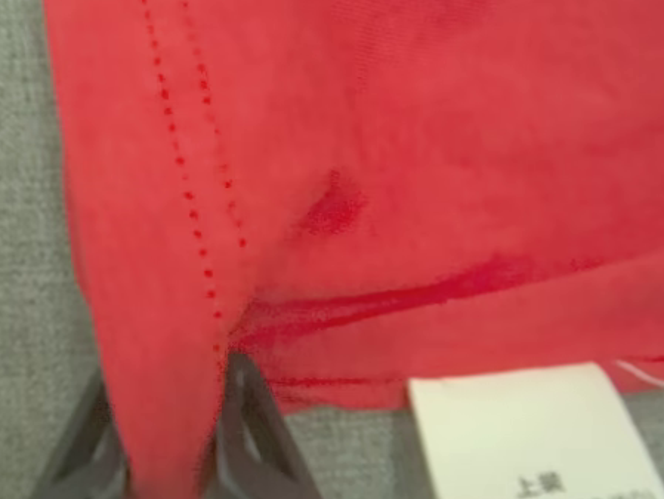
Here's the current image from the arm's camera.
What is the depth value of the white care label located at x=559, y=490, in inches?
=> 3.7 inches.
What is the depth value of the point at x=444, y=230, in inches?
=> 4.2 inches.
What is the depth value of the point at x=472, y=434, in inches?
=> 3.9 inches.
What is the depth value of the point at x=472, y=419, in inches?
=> 3.9 inches.
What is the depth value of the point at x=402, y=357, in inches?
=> 4.0 inches.
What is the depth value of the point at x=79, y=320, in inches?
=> 3.6 inches.
